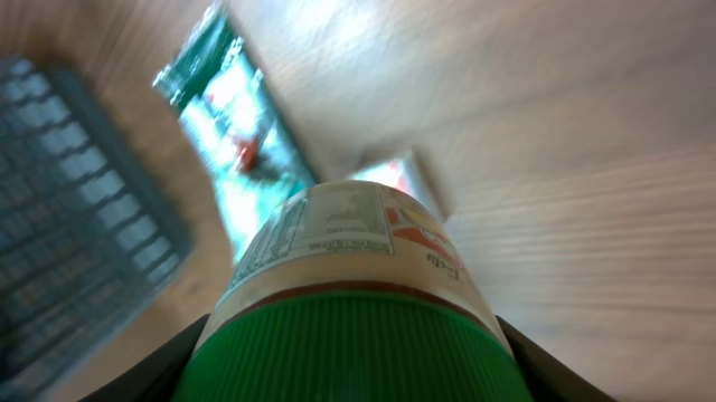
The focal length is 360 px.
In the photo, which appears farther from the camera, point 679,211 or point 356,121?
point 356,121

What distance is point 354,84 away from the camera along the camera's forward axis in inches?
10.85

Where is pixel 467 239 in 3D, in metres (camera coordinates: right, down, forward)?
(0.091, 0.032, 0.294)

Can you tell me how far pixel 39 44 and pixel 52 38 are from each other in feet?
0.147

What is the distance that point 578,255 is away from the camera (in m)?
0.252

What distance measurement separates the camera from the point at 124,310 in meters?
0.453

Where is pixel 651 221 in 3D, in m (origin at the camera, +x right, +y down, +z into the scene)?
(0.181, 0.013, 0.218)

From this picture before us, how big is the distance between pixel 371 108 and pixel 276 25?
0.101 m

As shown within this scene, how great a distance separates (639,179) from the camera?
21.0cm

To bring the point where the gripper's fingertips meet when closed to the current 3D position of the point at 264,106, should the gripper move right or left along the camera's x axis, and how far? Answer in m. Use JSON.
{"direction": "left", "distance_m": 0.079}

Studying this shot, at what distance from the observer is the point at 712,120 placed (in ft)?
0.594

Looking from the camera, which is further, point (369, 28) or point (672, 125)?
point (369, 28)

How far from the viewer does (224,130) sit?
1.179 ft

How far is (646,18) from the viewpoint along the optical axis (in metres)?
0.175

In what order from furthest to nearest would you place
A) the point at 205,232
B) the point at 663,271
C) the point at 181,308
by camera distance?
the point at 181,308 → the point at 205,232 → the point at 663,271

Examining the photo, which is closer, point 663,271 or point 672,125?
point 672,125

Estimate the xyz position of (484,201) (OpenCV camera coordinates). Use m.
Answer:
(0.097, 0.001, 0.269)

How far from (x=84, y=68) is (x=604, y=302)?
623 mm

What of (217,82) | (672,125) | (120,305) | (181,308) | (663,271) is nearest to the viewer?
(672,125)

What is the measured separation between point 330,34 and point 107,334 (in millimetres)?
438

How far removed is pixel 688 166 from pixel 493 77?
11.5 cm

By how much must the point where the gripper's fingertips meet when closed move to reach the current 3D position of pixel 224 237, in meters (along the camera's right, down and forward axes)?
(-0.178, 0.016, 0.403)

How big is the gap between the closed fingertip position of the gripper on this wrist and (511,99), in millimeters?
189

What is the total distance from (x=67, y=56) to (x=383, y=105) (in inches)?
18.27

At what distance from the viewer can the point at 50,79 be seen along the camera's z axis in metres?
0.454

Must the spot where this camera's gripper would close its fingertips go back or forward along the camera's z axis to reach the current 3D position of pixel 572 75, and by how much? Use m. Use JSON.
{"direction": "forward", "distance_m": 0.107}

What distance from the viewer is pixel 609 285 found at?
0.251 m
